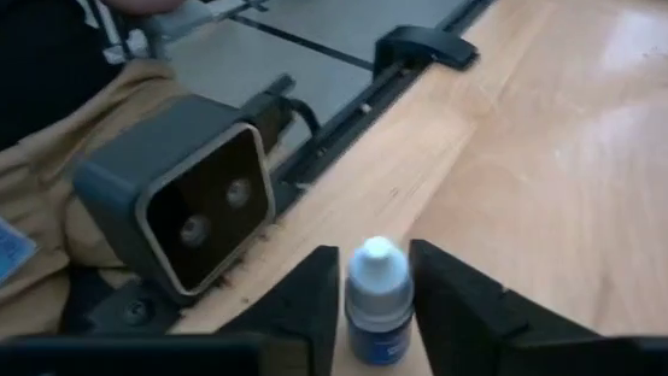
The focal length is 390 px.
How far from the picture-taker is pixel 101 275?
446 millimetres

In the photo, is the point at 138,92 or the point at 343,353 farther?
the point at 138,92

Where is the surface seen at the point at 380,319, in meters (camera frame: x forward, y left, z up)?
(0.092, -0.011, -0.031)

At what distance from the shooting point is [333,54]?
1.914 m

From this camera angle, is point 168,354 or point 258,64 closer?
point 168,354

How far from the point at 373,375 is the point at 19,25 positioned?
0.492 metres

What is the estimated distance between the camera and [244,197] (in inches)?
4.79

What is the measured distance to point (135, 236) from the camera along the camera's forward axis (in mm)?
94

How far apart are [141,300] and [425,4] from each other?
261.6 centimetres

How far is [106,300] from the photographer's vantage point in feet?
0.408

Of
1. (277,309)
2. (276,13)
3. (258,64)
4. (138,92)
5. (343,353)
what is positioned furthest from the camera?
(276,13)

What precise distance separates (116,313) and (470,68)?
0.734 feet

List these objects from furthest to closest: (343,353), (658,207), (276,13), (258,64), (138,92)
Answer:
(276,13) → (258,64) → (138,92) → (658,207) → (343,353)

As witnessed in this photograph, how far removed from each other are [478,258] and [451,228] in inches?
0.61

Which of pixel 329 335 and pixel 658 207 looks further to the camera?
pixel 658 207

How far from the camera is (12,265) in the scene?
39.1 centimetres

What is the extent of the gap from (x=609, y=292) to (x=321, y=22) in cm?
225.6

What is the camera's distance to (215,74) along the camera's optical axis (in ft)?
5.772

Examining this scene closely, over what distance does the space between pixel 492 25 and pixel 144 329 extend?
0.289 m

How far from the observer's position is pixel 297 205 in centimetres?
15.8

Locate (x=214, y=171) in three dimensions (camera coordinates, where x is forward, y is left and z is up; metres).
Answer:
(0.107, 0.033, 0.004)

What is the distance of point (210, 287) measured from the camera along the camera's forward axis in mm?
130

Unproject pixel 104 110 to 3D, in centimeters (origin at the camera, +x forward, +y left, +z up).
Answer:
(49.1, 29.0, 9.8)
